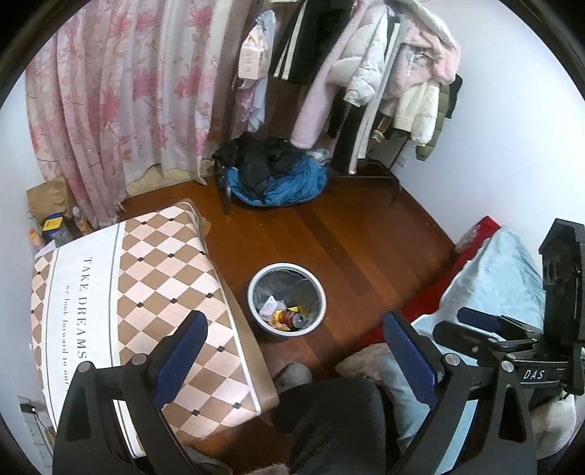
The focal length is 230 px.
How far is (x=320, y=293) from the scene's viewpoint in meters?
0.706

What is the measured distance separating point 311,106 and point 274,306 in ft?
2.874

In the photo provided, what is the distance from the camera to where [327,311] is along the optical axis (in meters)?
0.963

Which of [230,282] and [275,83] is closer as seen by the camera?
[230,282]

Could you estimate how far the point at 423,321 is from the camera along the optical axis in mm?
506

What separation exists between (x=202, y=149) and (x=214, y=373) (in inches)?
42.38

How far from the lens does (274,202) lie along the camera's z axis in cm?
116.8

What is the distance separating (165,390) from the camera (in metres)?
0.063

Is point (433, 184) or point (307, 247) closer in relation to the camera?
point (307, 247)

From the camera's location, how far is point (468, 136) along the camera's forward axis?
3.595 ft

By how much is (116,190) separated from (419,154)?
175.2 cm

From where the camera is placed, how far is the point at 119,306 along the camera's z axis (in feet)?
1.183

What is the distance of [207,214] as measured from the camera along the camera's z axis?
112.3 cm

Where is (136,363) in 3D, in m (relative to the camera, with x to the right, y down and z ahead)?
(-0.061, 0.045, 0.062)

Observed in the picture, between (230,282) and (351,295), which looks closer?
(230,282)

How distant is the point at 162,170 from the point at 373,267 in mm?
1394

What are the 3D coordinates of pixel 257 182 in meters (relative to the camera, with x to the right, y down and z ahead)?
(-0.180, -0.315, 1.050)
